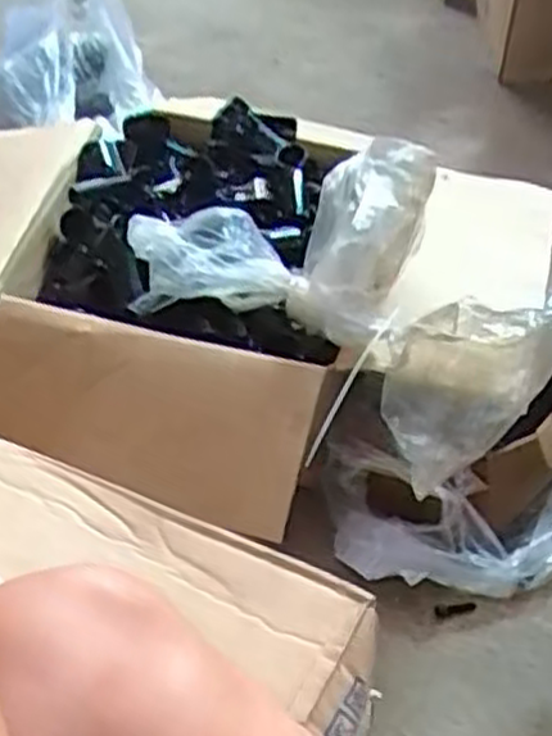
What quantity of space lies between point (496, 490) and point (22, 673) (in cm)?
46.4

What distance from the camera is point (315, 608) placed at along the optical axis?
525 mm

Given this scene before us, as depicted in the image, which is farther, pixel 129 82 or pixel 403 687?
pixel 129 82

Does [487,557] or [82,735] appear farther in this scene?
[487,557]

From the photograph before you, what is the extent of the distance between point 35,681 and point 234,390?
0.359 metres

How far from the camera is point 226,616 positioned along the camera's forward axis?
528 mm

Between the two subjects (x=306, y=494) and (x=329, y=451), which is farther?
(x=306, y=494)

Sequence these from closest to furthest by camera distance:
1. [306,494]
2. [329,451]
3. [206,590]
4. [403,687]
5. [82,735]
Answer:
[82,735]
[206,590]
[403,687]
[329,451]
[306,494]

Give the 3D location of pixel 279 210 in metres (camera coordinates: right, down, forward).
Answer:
(0.002, -0.137, 0.858)

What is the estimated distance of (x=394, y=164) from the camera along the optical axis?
2.364ft

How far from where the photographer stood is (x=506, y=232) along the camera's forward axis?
832 millimetres

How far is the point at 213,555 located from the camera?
56.6 centimetres

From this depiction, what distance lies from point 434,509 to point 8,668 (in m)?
0.398

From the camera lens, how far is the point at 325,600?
0.528 metres

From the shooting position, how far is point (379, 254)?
27.88 inches

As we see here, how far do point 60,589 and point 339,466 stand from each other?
353 mm

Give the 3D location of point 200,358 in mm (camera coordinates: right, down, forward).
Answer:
(-57, -6, 705)

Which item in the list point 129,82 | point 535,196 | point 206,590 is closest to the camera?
point 206,590

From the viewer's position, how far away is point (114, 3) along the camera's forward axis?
1299mm

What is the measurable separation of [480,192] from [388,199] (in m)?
0.217

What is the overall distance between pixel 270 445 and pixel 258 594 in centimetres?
15.9

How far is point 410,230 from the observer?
706 millimetres

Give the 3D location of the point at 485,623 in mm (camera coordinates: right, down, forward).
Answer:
(156, 190, 676)
